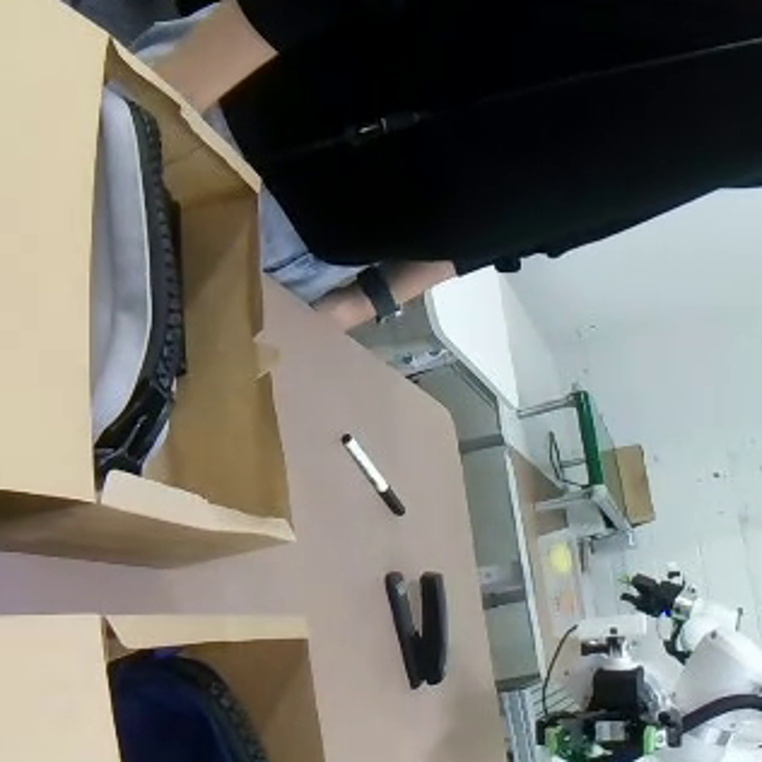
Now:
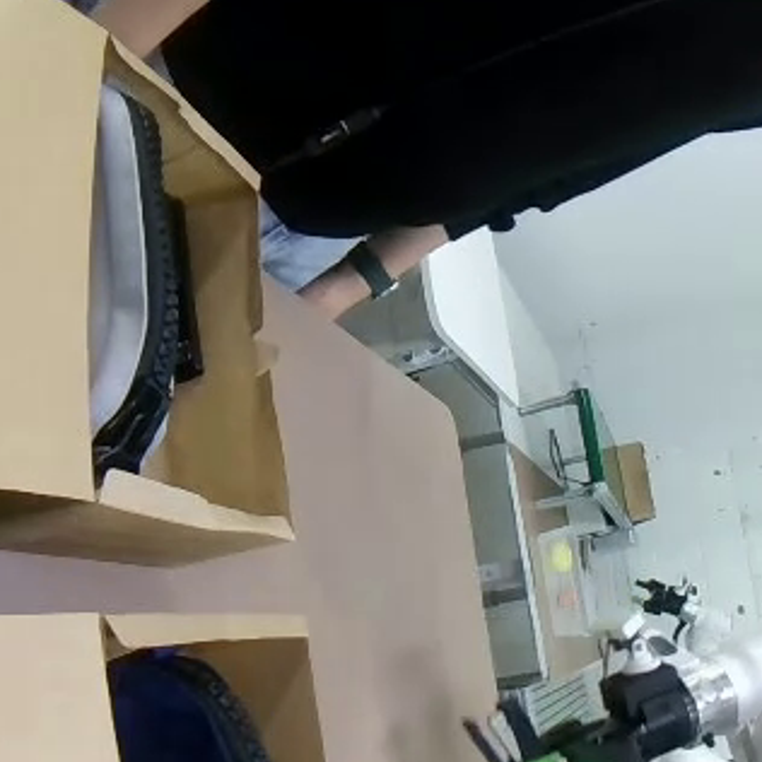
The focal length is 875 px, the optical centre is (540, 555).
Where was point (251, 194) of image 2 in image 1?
[252, 195]
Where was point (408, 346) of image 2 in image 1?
[408, 348]
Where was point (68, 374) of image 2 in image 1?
[70, 376]
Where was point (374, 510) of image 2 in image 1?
[374, 511]
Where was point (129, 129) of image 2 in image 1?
[132, 133]
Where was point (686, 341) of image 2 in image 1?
[685, 343]
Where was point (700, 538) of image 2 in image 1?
[699, 541]
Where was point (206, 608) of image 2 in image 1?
[206, 610]
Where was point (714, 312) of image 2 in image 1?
[713, 314]
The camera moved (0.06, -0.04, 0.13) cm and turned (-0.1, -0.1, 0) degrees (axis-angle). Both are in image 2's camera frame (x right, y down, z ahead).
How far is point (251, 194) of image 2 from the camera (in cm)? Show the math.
Match in image 1: (252, 195)
Lens distortion: too large to triangulate
Estimated depth ≈ 50.5 cm
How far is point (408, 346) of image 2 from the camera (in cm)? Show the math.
Match in image 1: (408, 348)
Lens distortion: small
With the camera's turn undone = (408, 348) rotated by (0.1, 0.1, 0) degrees = (410, 346)
Parallax in x = 410 − 408 = 2 px, too small to triangulate
Estimated depth ≈ 140.0 cm
